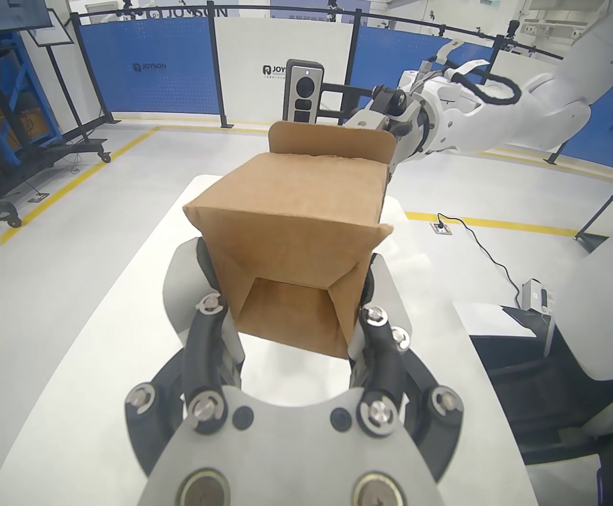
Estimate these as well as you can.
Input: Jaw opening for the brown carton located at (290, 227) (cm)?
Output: roughly 7.1 cm
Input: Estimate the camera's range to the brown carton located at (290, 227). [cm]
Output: roughly 8.3 cm
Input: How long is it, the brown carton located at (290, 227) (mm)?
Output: roughly 120 mm
